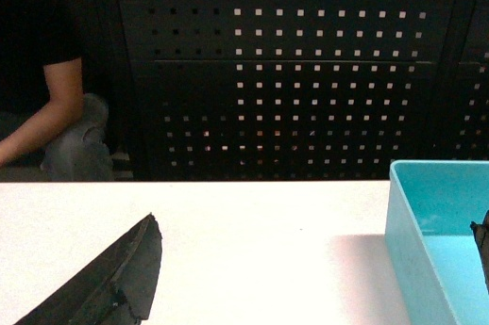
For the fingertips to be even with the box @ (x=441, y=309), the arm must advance 3 in.
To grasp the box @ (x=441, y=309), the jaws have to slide right.
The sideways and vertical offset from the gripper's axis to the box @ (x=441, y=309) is 4 in to the right and 6 in down.
